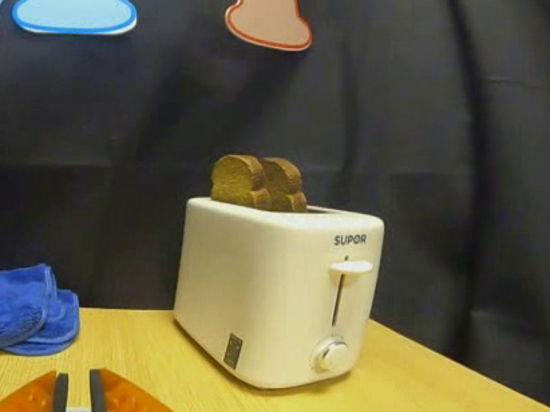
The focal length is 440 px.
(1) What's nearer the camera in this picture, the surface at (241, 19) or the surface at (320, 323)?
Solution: Pretty sure it's the surface at (320, 323).
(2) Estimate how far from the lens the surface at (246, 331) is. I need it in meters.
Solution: 0.339 m, roughly.
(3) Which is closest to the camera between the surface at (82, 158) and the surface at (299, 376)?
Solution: The surface at (299, 376) is in front.
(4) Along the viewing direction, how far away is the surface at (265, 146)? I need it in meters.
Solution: The surface at (265, 146) sits about 0.572 m away.
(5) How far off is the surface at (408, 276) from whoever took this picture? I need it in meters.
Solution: About 0.649 m.
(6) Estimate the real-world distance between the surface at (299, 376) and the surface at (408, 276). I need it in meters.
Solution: Just about 0.363 m.
